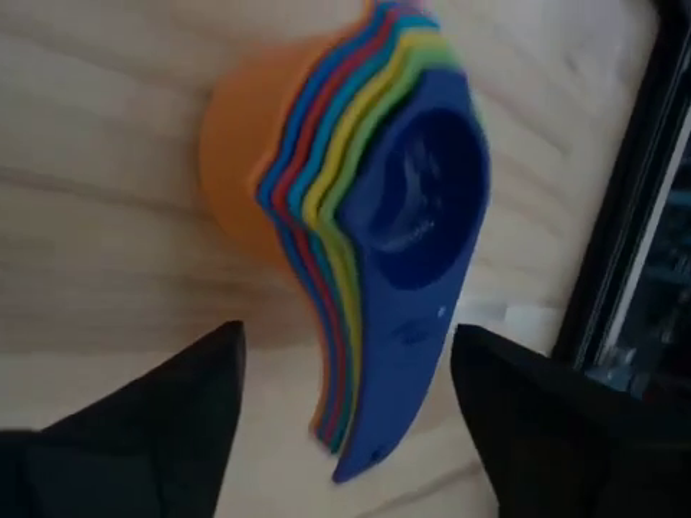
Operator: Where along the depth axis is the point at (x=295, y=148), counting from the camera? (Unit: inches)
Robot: Roughly 4.4 inches
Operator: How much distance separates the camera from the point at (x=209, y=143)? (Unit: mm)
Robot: Roughly 141 millimeters
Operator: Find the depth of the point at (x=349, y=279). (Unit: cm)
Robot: Roughly 12.1 centimeters
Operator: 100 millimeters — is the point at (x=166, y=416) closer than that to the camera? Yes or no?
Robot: Yes
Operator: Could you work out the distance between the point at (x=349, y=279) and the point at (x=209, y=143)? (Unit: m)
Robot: Roughly 0.063 meters
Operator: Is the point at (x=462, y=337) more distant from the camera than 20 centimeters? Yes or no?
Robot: No
